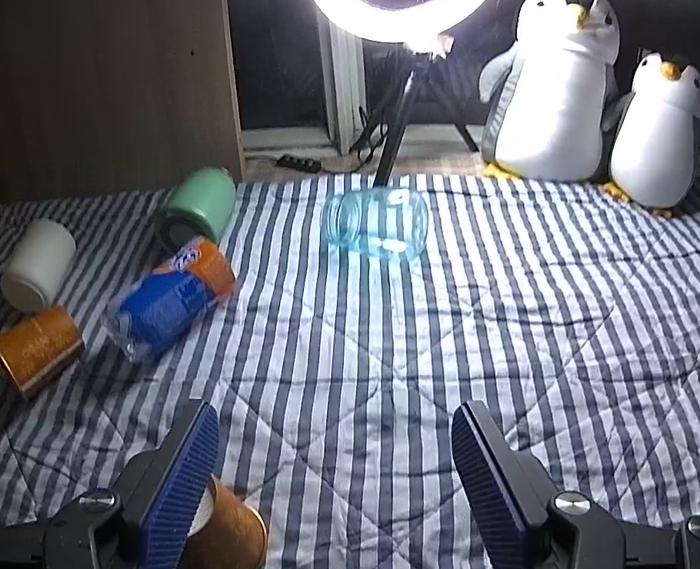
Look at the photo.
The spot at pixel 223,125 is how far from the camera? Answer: 60.1 centimeters
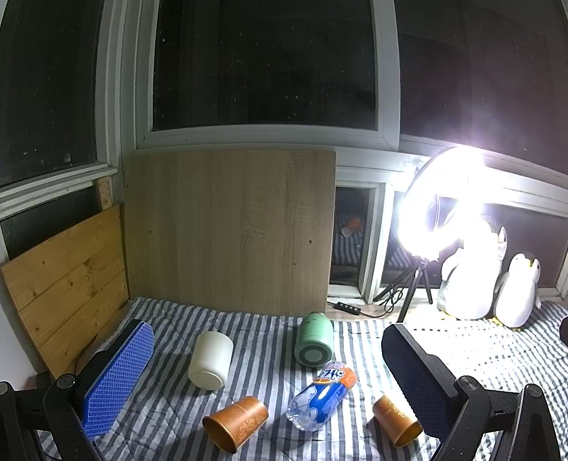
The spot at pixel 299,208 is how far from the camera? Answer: 62.7 centimeters
